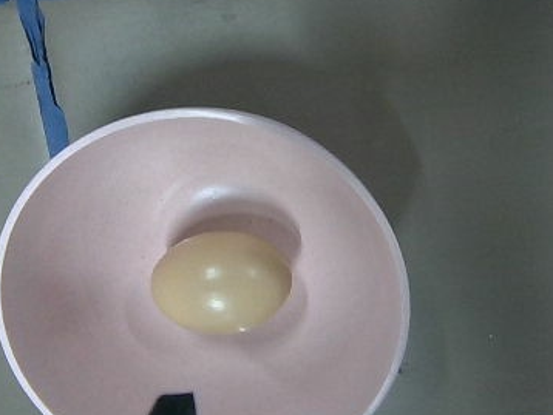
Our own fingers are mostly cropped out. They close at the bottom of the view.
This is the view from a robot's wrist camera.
To line up with the pink bowl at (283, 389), the gripper must shift left.
Along the gripper's pointing direction, the egg lies ahead of the fingertips by 0.130 meters.
Compared with the fingertips, the egg sits off to the side by 0.069 meters to the left.
The picture puts the pink bowl at a depth of 0.307 meters.
